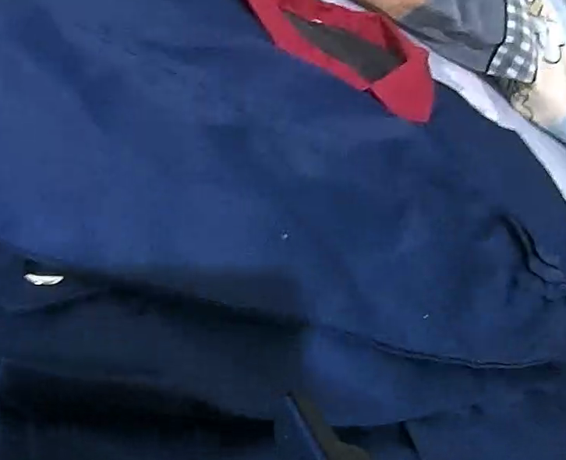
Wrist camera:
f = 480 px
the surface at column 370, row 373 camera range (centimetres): 19.9
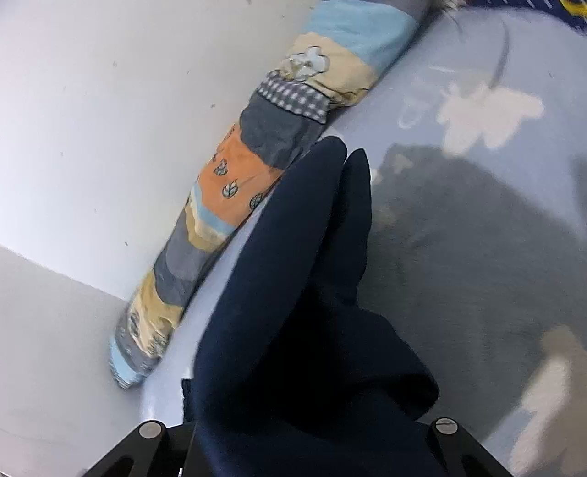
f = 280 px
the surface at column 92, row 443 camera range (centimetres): 63.5
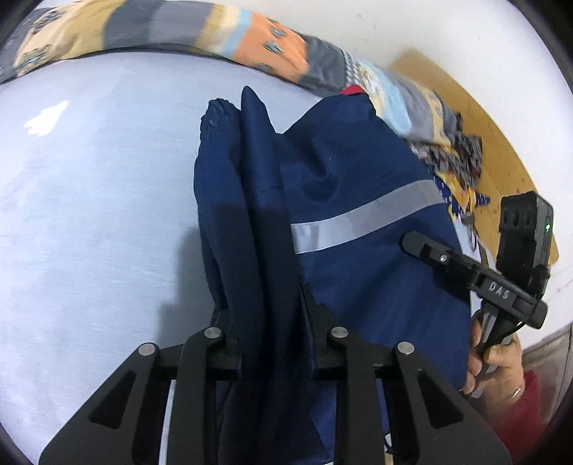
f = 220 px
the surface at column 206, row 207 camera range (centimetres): 11.1
